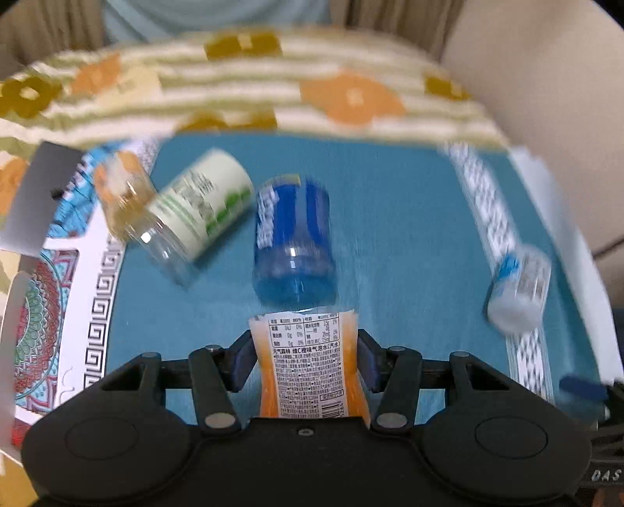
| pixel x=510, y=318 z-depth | 223 mm |
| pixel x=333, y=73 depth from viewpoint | 718 mm |
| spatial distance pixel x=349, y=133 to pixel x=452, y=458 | 679 mm |
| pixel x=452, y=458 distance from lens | 44 mm |
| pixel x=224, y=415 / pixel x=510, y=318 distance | 267 mm |
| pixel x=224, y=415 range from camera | 63 mm |
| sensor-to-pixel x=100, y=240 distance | 253 mm |
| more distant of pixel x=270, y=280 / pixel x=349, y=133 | pixel x=349, y=133 |
